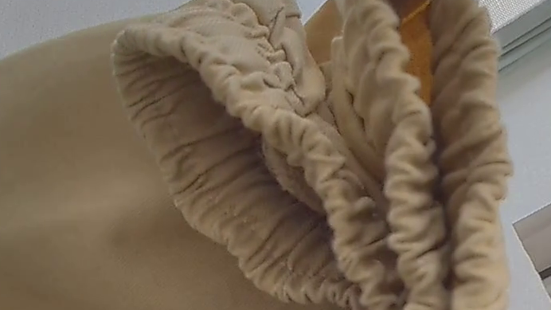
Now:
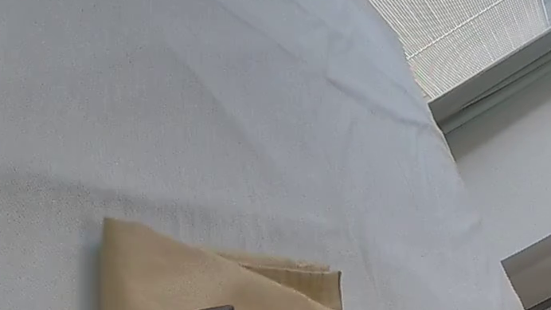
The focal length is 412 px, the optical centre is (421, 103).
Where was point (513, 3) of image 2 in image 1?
out of view
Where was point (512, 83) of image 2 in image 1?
[518, 49]
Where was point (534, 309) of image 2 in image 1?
[545, 273]
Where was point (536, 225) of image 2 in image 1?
[544, 192]
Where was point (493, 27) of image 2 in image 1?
out of view
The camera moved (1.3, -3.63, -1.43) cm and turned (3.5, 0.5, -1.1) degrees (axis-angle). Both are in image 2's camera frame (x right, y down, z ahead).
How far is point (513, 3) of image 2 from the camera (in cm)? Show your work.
In image 1: out of view, so can't triangulate
Depth by eye ≈ 194.2 cm
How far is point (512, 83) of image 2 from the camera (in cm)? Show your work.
In image 1: (518, 49)
Lens distortion: small
With the camera's turn undone = (518, 49) rotated by (-3.5, -0.5, 1.1) degrees = (514, 76)
Disparity in y = 76 - 83 = -7 px, too small to triangulate
Depth by eye ≈ 209.6 cm
